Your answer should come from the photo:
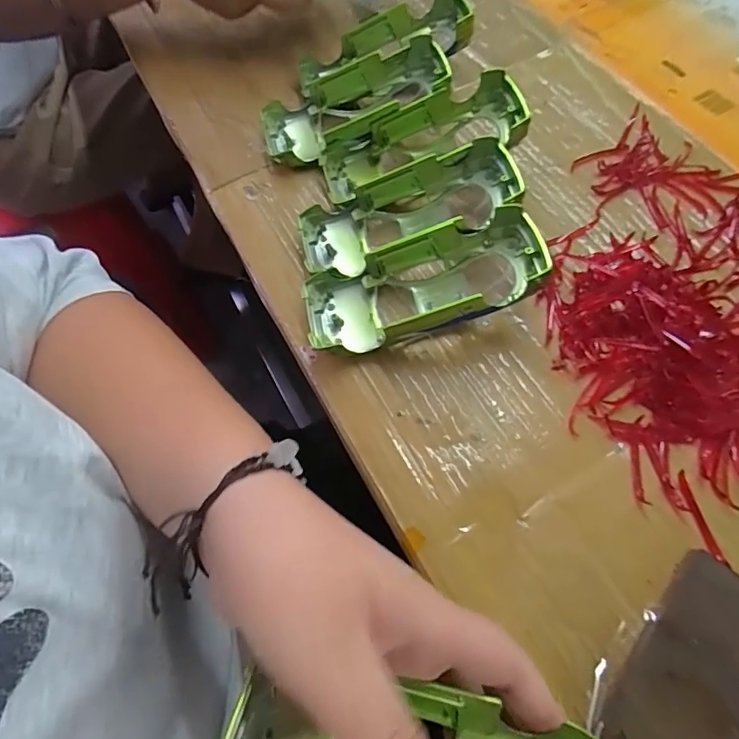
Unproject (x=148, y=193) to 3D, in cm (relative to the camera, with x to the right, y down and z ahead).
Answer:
(-52.1, -41.5, 118.8)

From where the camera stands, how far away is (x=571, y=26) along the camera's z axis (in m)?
0.422

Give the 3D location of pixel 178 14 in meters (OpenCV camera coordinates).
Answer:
(-0.162, -0.301, 0.428)

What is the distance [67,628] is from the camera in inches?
7.94

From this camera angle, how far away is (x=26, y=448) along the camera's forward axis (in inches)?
8.07

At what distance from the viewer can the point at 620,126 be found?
36.0cm

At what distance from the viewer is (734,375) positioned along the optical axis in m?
0.264

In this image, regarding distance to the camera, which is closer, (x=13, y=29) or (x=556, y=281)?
(x=556, y=281)

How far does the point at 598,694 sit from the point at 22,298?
327mm

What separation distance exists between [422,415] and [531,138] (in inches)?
9.12

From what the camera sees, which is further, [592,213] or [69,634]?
[592,213]

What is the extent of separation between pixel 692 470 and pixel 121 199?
122.8 cm

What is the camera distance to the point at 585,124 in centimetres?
37.1

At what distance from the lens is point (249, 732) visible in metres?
0.178

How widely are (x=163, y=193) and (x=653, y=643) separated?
1.254 meters

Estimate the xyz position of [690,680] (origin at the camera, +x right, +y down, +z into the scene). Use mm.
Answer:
(128, 124, 202)

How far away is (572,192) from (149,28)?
0.395 meters

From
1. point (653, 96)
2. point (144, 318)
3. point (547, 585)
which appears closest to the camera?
point (547, 585)

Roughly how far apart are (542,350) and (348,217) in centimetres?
14.7

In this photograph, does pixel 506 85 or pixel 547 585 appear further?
pixel 506 85

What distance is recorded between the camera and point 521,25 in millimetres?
419

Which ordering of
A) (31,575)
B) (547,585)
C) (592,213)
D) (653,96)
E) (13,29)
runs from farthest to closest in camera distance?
(13,29), (653,96), (592,213), (547,585), (31,575)

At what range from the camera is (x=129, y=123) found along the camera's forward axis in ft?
2.202
